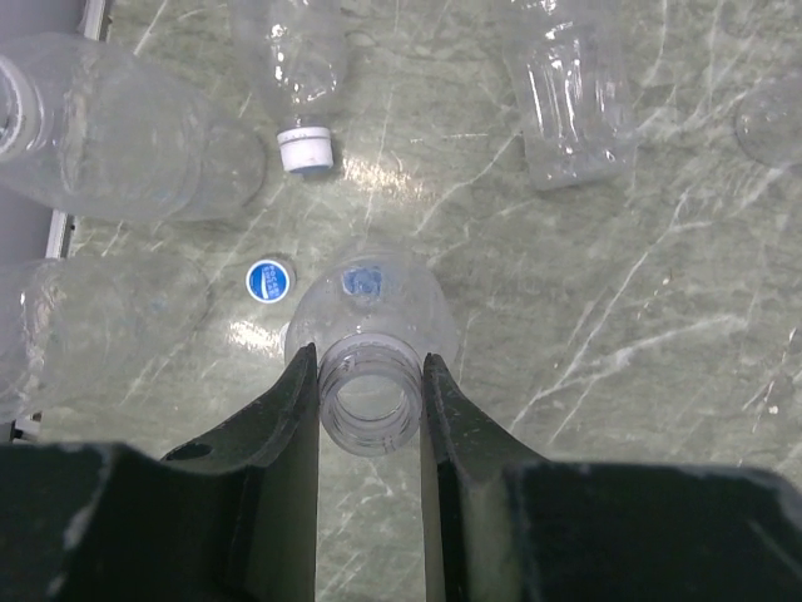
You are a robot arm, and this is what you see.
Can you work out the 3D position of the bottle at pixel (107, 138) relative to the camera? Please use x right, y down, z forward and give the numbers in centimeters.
-10.0, -5.7, 16.6
